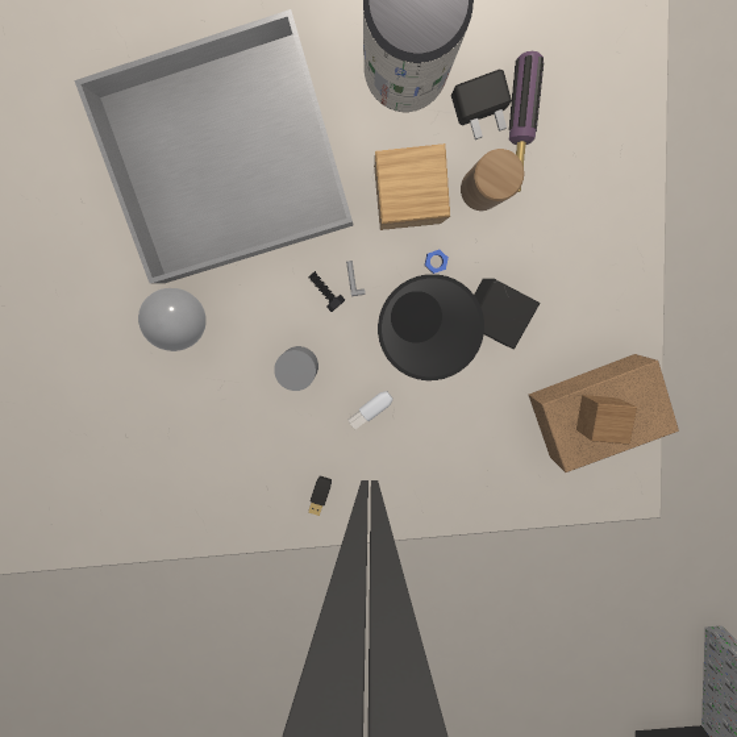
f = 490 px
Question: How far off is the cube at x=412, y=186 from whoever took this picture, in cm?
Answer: Around 39.6cm.

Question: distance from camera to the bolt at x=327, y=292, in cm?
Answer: Around 45.6cm.

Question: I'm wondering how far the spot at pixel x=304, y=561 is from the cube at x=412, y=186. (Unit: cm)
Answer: Around 104.9cm.

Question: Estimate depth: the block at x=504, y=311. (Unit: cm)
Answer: Around 42.5cm.

